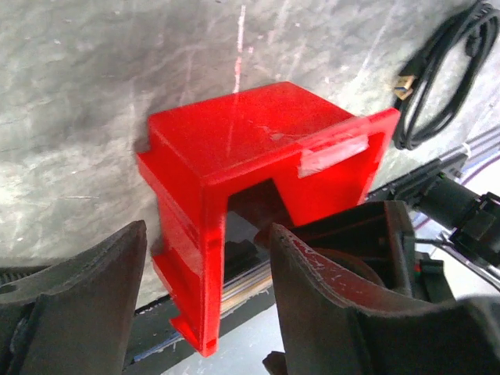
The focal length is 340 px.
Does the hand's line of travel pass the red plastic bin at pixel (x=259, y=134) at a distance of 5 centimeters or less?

yes

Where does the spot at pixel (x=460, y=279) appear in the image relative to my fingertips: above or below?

below

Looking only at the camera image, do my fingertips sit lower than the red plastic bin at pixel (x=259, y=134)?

yes

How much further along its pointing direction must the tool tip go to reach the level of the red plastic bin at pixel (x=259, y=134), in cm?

4.5 centimeters

